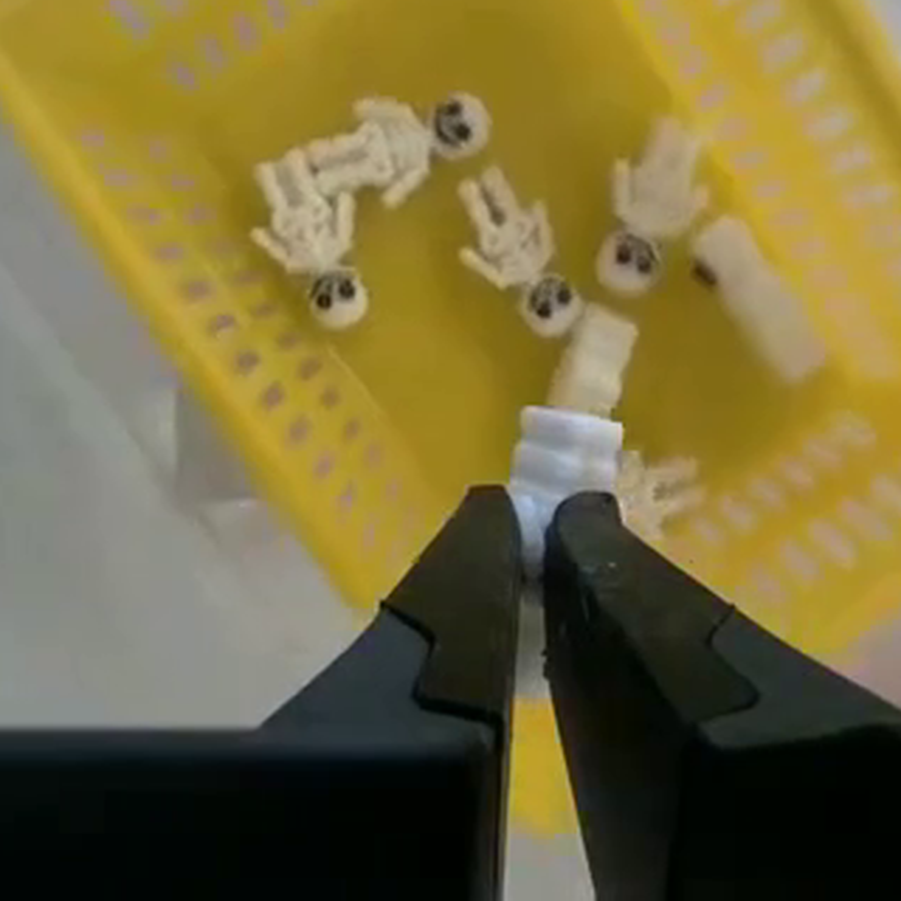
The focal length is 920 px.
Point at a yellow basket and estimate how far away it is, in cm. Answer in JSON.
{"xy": [187, 38], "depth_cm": 15.7}
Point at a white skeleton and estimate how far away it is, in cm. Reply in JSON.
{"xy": [511, 254], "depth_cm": 17.9}
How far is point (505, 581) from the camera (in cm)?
8.2
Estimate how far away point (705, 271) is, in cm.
18.6
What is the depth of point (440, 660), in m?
0.067
